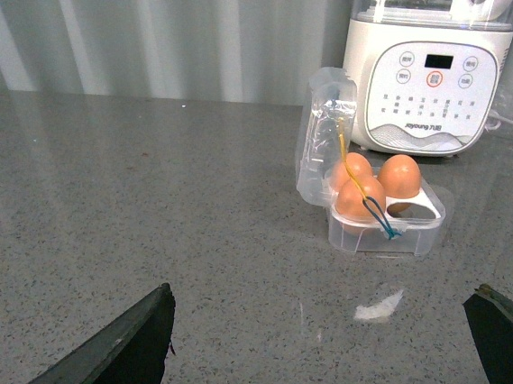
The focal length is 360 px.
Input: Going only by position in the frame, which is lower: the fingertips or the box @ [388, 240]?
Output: The fingertips are lower in the frame.
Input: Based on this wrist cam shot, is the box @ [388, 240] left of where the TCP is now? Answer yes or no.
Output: No
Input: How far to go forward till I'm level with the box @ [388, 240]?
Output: 18 centimetres ahead.
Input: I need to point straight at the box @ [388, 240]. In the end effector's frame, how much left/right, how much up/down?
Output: Move the gripper 8 centimetres right and 10 centimetres down.
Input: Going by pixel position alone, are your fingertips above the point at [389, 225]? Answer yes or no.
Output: No.
